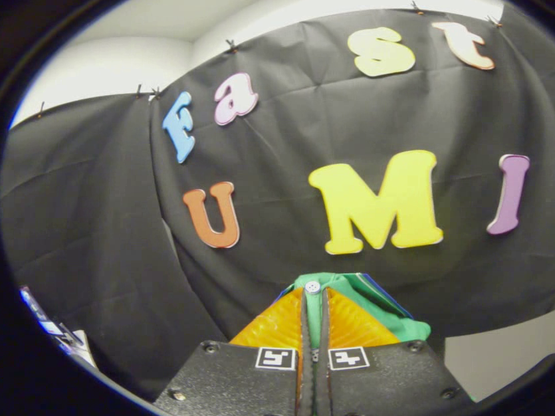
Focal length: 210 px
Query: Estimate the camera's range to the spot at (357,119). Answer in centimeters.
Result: 51.7
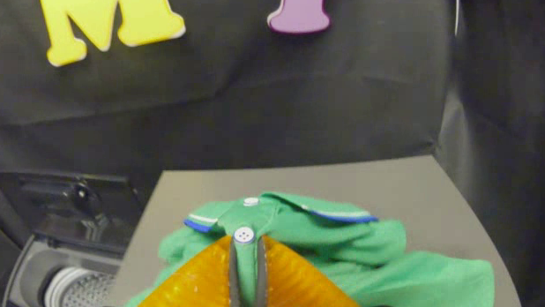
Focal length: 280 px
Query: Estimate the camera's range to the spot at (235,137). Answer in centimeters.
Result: 70.5
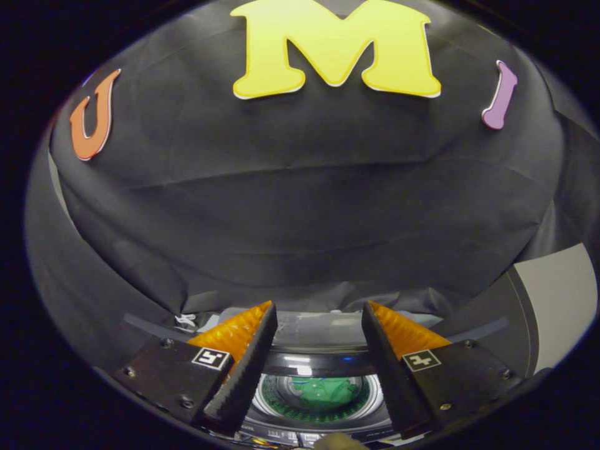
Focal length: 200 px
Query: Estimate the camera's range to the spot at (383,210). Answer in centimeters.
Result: 47.7
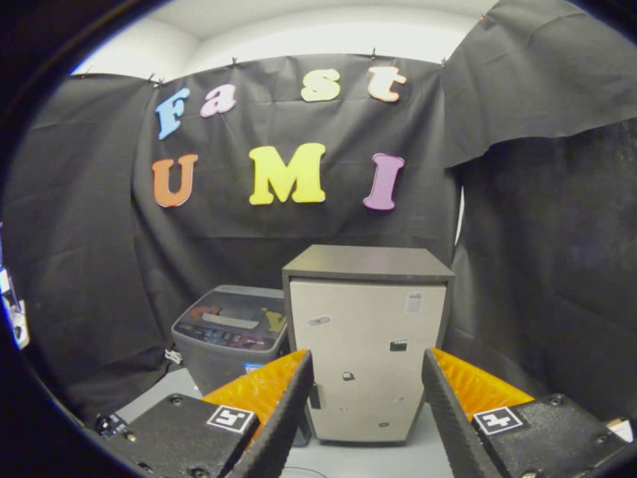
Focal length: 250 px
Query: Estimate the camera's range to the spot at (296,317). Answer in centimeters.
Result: 55.5
